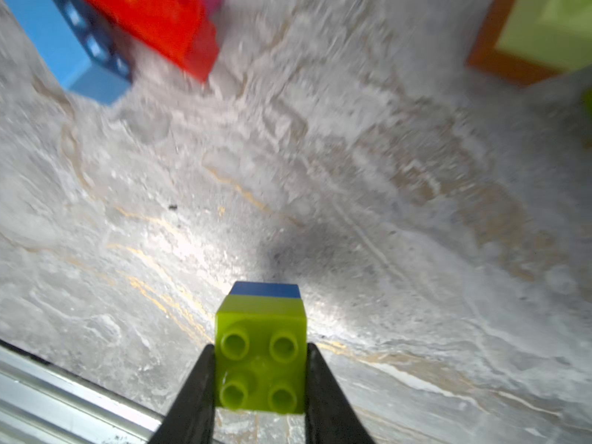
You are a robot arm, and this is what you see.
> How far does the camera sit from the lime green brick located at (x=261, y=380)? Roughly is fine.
About 8 cm
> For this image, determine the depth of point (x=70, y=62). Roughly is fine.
About 10 cm
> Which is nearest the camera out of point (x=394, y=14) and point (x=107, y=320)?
Point (x=394, y=14)
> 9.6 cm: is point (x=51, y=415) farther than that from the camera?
Yes
